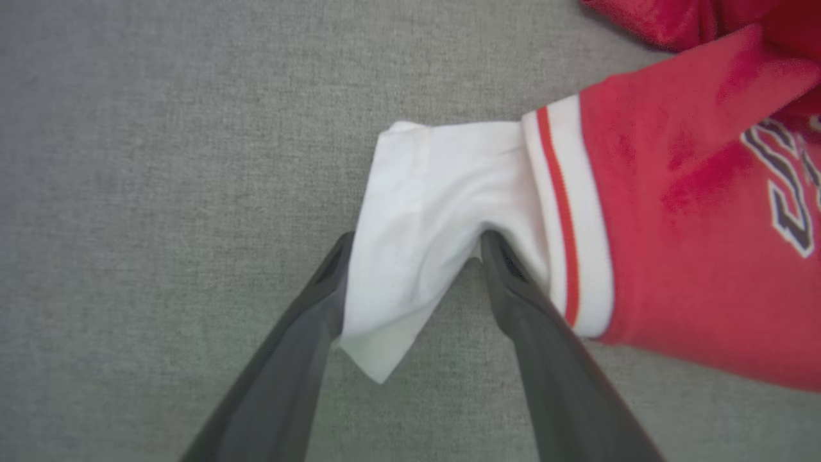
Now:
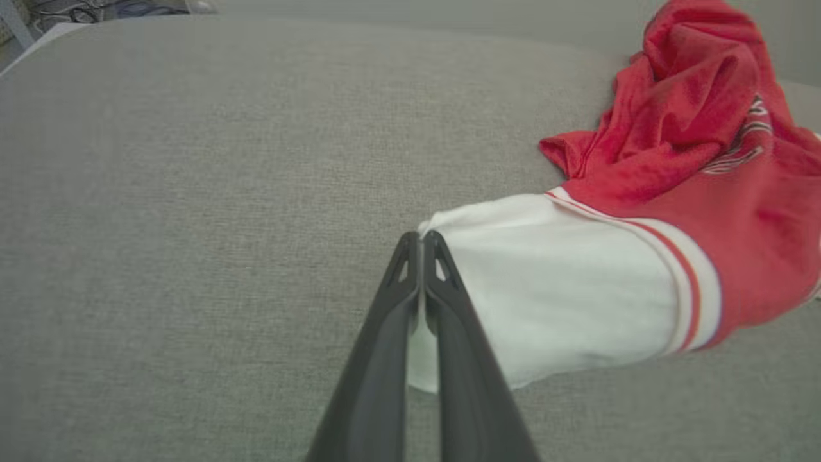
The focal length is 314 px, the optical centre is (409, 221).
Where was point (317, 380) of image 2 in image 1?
[410, 107]
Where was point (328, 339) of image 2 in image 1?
[419, 66]
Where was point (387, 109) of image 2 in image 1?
out of view
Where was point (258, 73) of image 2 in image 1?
out of view
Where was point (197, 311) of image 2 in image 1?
[263, 29]
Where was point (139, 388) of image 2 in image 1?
[211, 107]
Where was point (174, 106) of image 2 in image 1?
out of view
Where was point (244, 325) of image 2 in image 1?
[320, 46]
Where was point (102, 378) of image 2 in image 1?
[165, 98]
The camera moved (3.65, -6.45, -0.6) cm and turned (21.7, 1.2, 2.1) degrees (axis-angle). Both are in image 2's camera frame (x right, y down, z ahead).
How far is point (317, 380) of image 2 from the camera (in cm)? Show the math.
In image 1: (410, 107)
Lens distortion: small
Corrected for the turn = (410, 107) rotated by (-21.7, -1.2, -2.1) degrees = (402, 231)
Shift in y = 231 - 380 = -149 px
Pixels from centre = 231 - 221 = 10 px
Depth = (focal length * move down - pixels from centre * move ahead) / shift = (314 * (-6.45) - 10 * (-0.6)) / (-149) = (-2025.3 - (-6)) / (-149) = -2019.3 / (-149) = 13.6 cm
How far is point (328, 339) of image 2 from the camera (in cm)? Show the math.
In image 1: (419, 66)
Lens distortion: small
Corrected for the turn = (419, 66) rotated by (-21.7, -1.2, -2.1) degrees = (409, 196)
Shift in y = 196 - 339 = -143 px
Pixels from centre = 196 - 221 = -25 px
Depth = (focal length * move down - pixels from centre * move ahead) / shift = (314 * (-6.45) - (-25) * (-0.6)) / (-143) = (-2025.3 - 15) / (-143) = -2040.3 / (-143) = 14.3 cm
